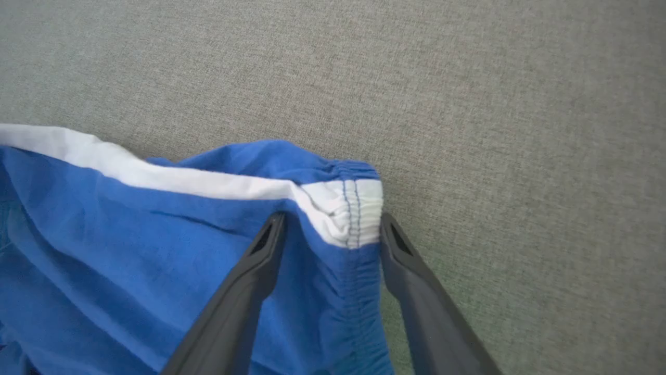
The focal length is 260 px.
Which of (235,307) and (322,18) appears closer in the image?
(235,307)

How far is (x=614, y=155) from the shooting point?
4.85 inches

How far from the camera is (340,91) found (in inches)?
6.07

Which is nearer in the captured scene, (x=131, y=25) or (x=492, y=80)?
(x=492, y=80)

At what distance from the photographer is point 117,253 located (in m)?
0.132

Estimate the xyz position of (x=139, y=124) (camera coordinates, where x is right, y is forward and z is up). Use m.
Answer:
(-0.130, 0.172, 0.042)

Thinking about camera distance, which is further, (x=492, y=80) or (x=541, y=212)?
(x=492, y=80)

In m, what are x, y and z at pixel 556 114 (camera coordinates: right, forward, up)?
(0.121, 0.133, 0.038)

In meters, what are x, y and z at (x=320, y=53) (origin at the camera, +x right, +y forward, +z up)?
(-0.007, 0.165, 0.085)

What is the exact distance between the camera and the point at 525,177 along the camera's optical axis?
0.127m

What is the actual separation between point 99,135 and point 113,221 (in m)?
0.082

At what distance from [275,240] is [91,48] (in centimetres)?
25.2

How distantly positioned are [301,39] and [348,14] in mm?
37

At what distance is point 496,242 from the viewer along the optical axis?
0.121 metres

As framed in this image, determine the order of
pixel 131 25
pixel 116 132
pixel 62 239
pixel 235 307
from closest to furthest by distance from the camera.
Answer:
1. pixel 235 307
2. pixel 62 239
3. pixel 116 132
4. pixel 131 25

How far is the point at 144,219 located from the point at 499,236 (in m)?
0.178

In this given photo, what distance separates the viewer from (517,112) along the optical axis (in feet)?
0.446

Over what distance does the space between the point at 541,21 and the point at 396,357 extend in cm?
20.9

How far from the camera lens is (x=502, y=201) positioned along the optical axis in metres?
0.125

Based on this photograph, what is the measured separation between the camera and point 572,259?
11.5 centimetres

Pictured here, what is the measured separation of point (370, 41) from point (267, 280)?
0.153 meters

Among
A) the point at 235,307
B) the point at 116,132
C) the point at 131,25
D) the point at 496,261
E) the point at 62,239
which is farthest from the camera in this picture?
the point at 131,25

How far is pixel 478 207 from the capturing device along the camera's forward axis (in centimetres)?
12.6
